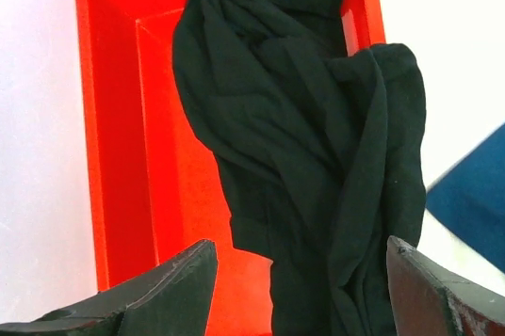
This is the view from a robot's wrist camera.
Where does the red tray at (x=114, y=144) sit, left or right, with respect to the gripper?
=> left
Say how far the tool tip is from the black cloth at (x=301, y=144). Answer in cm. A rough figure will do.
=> 19
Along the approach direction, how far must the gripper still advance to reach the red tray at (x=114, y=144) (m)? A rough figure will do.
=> 0.21
